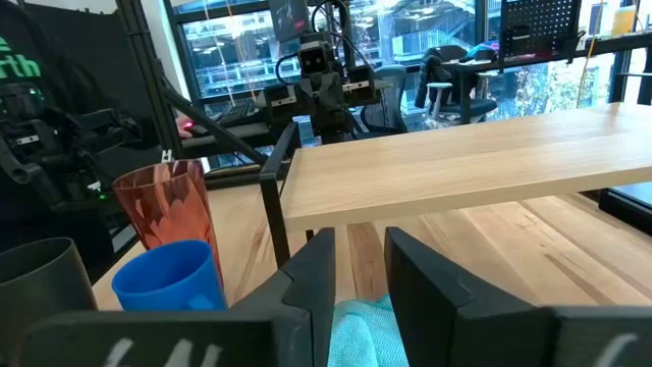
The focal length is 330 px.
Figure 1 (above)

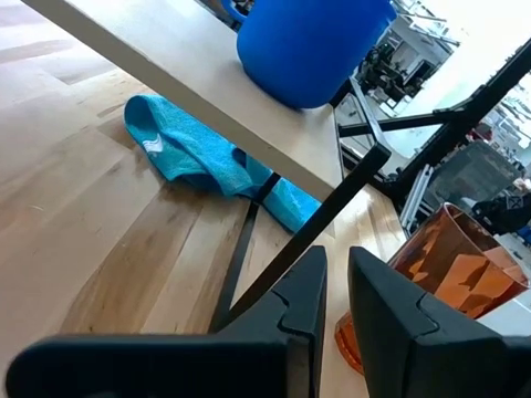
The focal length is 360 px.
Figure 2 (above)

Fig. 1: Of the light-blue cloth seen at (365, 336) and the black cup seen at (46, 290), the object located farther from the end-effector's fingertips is the black cup.
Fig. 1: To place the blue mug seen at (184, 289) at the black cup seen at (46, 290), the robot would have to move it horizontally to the left in the image.
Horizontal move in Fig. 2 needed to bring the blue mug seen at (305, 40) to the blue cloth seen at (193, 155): left.
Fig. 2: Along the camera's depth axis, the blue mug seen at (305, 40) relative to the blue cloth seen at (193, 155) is closer.
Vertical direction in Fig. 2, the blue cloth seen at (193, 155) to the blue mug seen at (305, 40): up.
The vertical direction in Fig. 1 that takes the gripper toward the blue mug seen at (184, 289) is down.
